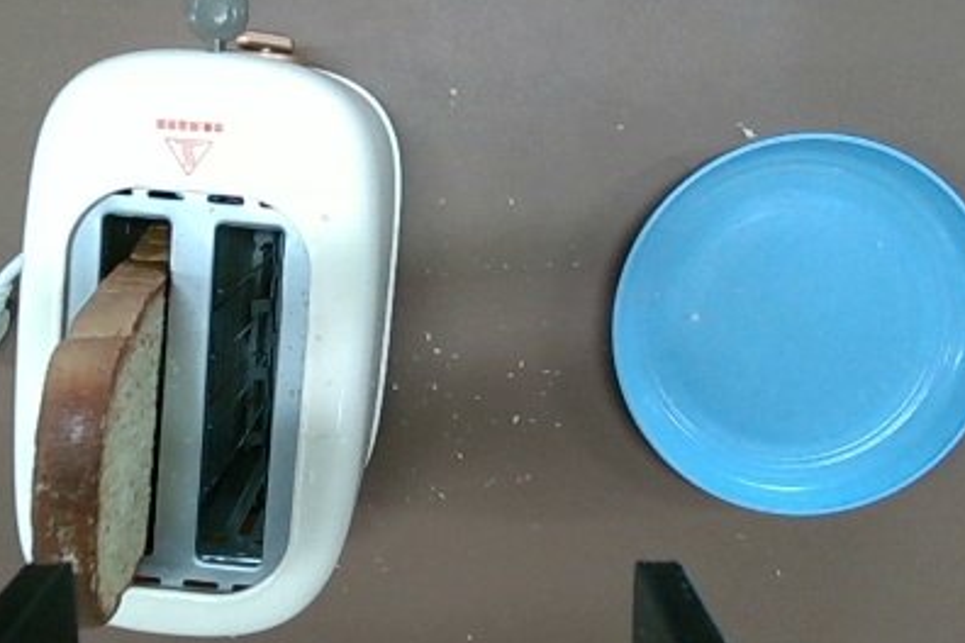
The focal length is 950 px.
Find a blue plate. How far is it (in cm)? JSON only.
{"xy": [812, 300], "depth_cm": 49.3}
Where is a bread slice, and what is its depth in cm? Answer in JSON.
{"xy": [93, 483], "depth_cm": 27.2}
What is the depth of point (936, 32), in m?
0.486
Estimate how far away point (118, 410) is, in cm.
29.0
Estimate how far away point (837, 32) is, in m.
0.487
